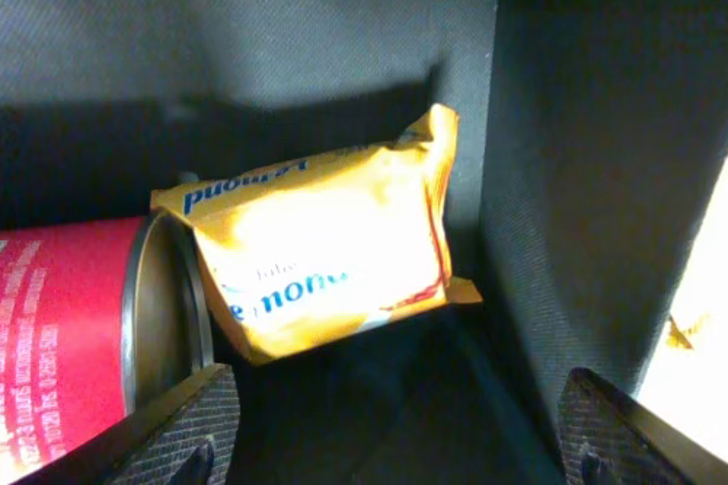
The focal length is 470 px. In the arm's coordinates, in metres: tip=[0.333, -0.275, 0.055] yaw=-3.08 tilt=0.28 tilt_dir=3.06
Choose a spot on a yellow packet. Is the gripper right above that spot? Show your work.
Yellow packet: at (319, 229)
Spot straight below the gripper: (359, 303)
Error right in the image ≈ -0.008 m
Error up in the image ≈ 0.022 m
Image right, in the arm's axes = (cos(yaw), sin(yaw)) = (cos(-3.08), sin(-3.08)) = (-0.998, -0.062)
Image up, in the arm's axes = (-sin(yaw), cos(yaw)) = (0.062, -0.998)
Move = error right × image right + error up × image up = -0.008 × (-0.998, -0.062) + 0.022 × (0.062, -0.998) = (0.009, -0.021) m
New position = tip + move = (0.333, -0.275) + (0.009, -0.021) = (0.342, -0.296) m
Distance to move = √(0.009² + (-0.021)²) = 0.023 m
Lined up (within 0.02 m)? 0.023 ≥ 0.02, so no
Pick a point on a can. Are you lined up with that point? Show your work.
Can: at (69, 325)
Spot straight below the gripper: (359, 303)
Error right in the image ≈ -0.053 m
Error up in the image ≈ 0.023 m (measured parallel to the ground, though from here the point appears below the landing spot)
Image right, in the arm's axes = (cos(yaw), sin(yaw)) = (cos(-3.08), sin(-3.08)) = (-0.998, -0.062)
Image up, in the arm's axes = (-sin(yaw), cos(yaw)) = (0.062, -0.998)
Move = error right × image right + error up × image up = -0.053 × (-0.998, -0.062) + 0.023 × (0.062, -0.998) = (0.054, -0.020) m
New position = tip + move = (0.333, -0.275) + (0.054, -0.020) = (0.387, -0.295) m
Distance to move = √(0.054² + (-0.020)²) = 0.058 m
Lined up (within 0.02 m)? 0.058 ≥ 0.02, so no
